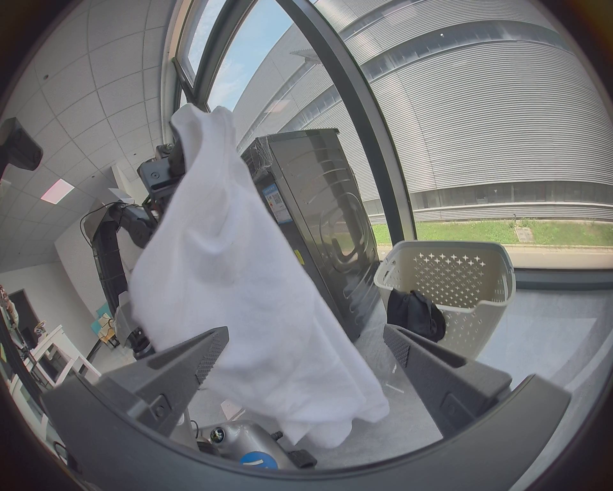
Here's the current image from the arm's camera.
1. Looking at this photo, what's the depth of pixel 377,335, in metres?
0.670 metres
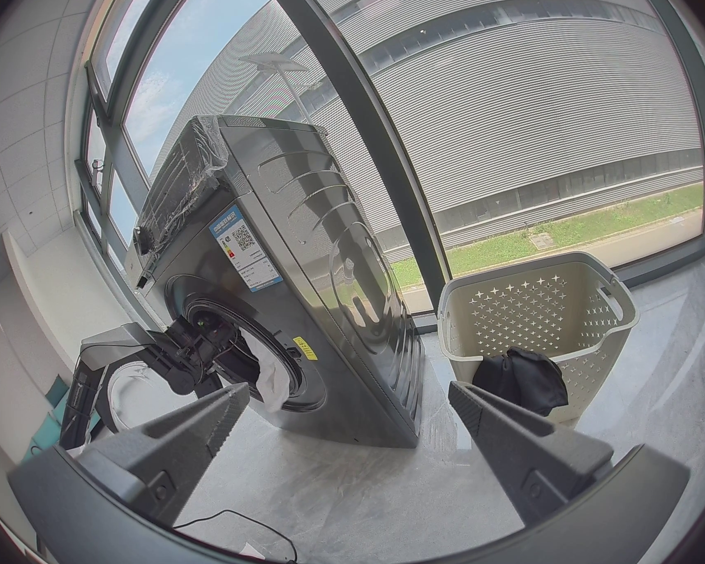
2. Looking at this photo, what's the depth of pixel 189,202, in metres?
0.250 metres
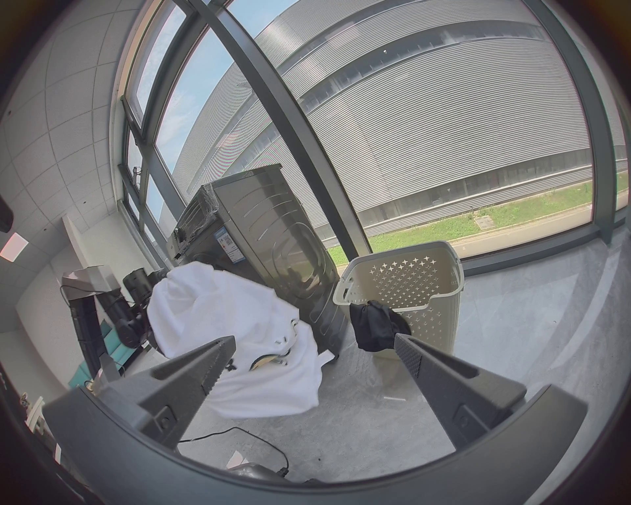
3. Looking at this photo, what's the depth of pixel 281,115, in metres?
0.569 metres
